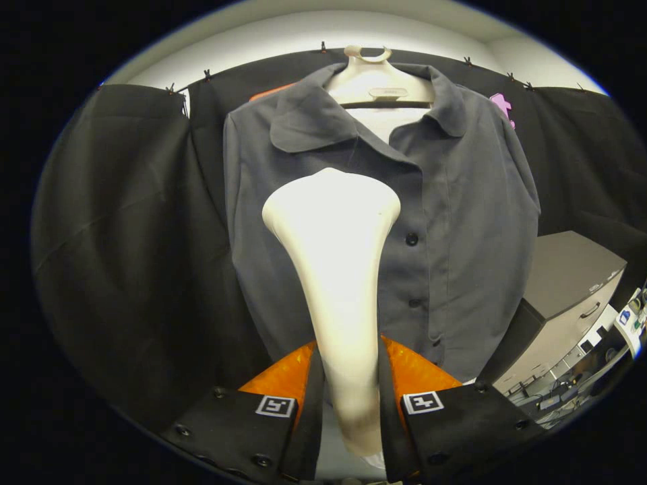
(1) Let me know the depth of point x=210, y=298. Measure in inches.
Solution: 39.3
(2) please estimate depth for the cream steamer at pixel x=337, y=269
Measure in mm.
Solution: 115
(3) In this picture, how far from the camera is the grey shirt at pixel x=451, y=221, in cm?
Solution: 26.4
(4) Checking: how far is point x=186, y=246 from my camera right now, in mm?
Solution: 915
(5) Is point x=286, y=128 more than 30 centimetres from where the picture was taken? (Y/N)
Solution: N
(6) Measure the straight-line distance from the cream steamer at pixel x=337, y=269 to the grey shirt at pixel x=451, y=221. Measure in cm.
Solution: 23.0
